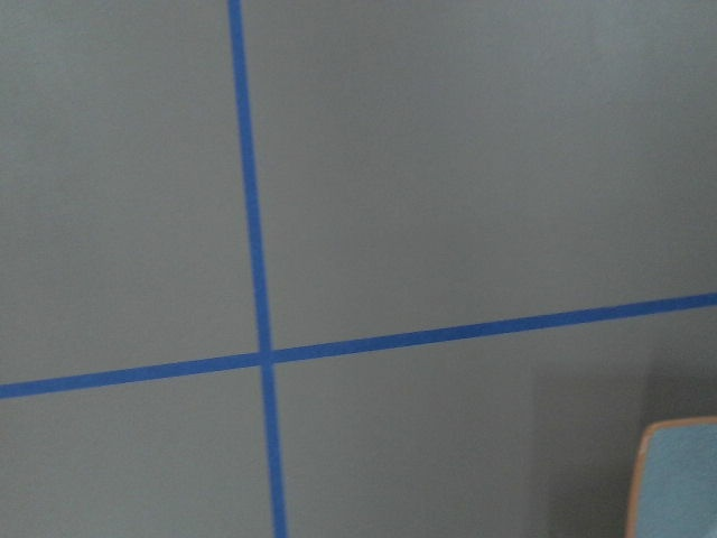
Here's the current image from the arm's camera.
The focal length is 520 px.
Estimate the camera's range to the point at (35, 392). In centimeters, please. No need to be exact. Estimated at 38 centimeters.
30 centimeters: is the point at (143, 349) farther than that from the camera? Yes.
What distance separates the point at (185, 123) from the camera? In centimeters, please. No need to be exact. It's roughly 40 centimeters from the lens.
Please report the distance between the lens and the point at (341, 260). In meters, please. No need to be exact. It's roughly 0.41 meters from the lens.
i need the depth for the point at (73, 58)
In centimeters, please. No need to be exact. I'd estimate 40 centimeters.
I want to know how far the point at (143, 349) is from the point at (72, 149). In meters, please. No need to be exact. 0.16 meters
